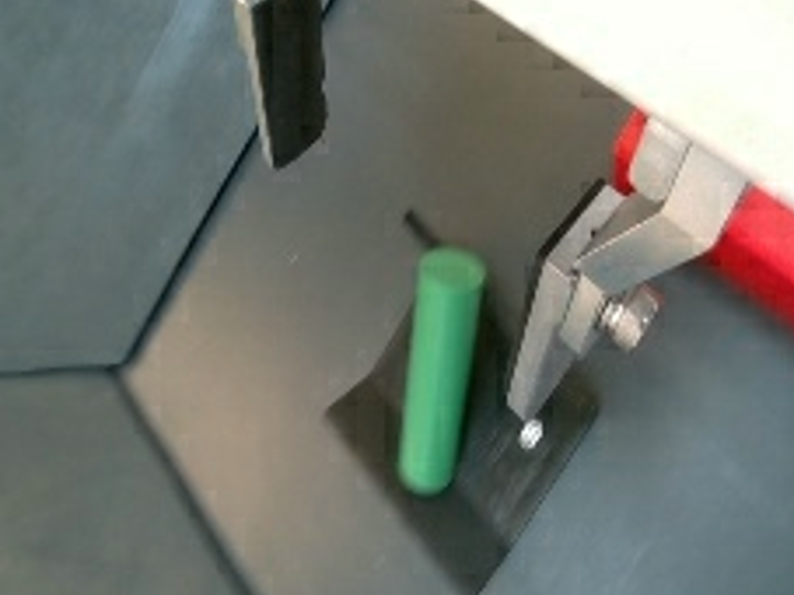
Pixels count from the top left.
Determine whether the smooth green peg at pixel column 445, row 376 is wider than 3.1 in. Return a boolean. False
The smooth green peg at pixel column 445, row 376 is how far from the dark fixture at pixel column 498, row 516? 3.3 in
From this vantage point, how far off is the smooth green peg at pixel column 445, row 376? 11.0 in
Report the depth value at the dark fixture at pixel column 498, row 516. 12.6 in
